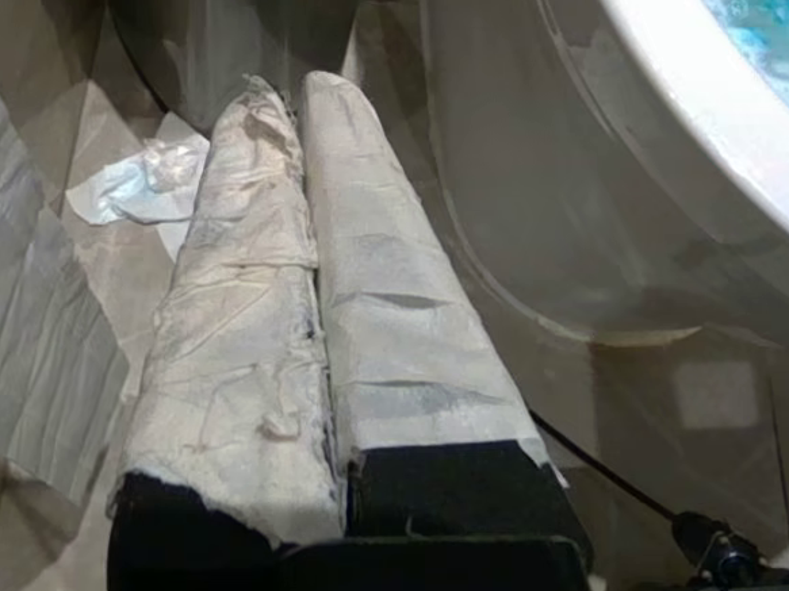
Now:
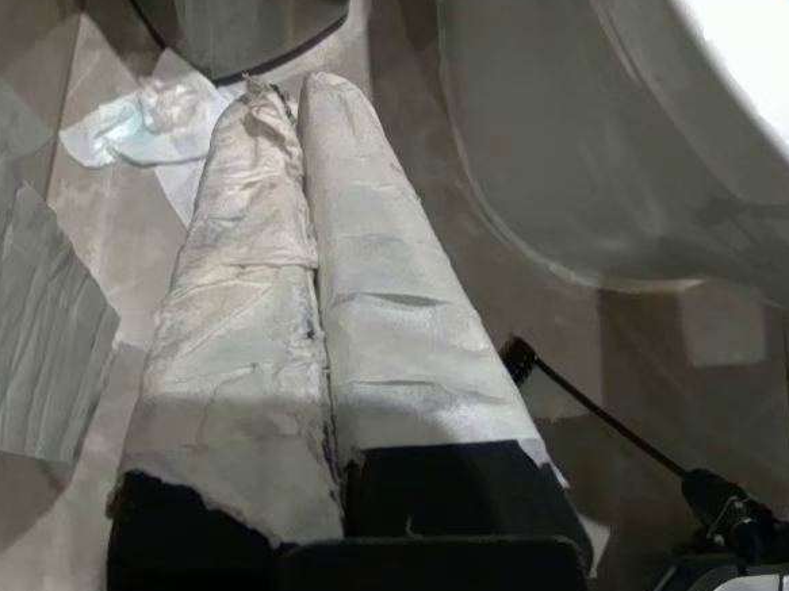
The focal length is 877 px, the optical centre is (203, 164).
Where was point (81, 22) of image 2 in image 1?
[88, 88]
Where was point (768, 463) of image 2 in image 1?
[759, 513]
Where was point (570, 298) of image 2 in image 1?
[560, 351]
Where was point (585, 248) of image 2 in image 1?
[573, 301]
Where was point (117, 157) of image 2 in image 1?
[121, 215]
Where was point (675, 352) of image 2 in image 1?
[665, 403]
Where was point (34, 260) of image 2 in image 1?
[52, 282]
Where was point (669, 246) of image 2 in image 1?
[650, 294]
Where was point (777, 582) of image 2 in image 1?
out of view
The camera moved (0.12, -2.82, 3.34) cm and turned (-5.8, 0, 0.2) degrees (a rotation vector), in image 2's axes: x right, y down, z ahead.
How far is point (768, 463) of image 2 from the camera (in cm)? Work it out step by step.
In image 1: (759, 513)
Lens distortion: too large to triangulate
Depth ~ 68.3 cm
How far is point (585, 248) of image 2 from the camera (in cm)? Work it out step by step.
In image 1: (573, 301)
Lens distortion: small
Corrected for the turn = (573, 301) rotated by (5.8, 0, -0.2) degrees = (569, 210)
Parallax in y = 210 - 248 = -38 px
Pixels from centre = 210 - 164 = 46 px
Depth = (focal length * move down - pixels from centre * move ahead) / parallax = (877 * (-2.82) - 46 * 3.34) / (-38) = (-2473.14 - 153.64) / (-38) = -2626.78 / (-38) = 69.1 cm
